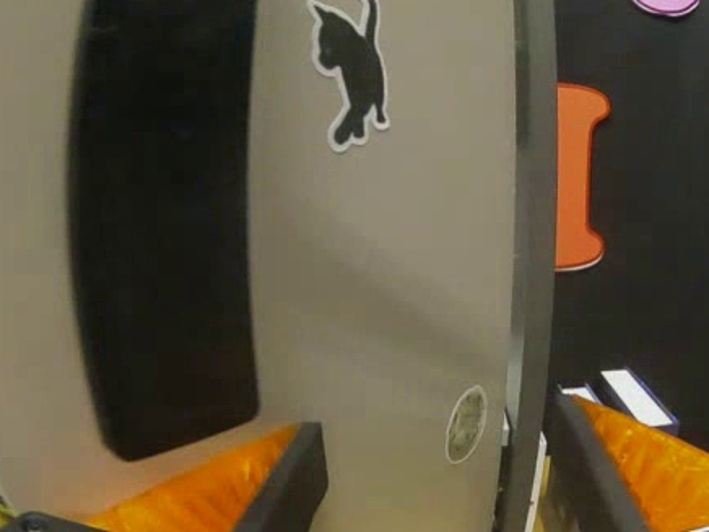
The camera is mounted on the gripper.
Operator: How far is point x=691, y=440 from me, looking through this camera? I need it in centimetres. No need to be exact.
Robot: 73 centimeters.
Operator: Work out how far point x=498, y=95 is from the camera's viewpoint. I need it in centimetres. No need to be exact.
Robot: 24 centimeters.
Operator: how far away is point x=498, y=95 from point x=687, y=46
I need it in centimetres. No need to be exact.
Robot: 65 centimeters.
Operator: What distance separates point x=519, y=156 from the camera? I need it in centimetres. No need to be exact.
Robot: 26 centimeters.
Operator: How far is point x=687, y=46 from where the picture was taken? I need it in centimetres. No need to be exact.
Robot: 62 centimeters.
